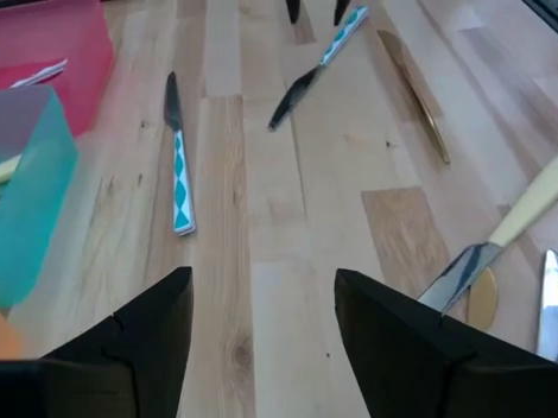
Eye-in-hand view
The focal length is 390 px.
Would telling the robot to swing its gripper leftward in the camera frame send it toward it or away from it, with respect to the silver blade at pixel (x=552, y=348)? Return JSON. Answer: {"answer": "away from it"}
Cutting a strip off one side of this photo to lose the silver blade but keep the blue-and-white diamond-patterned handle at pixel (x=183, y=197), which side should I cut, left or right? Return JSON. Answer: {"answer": "right"}
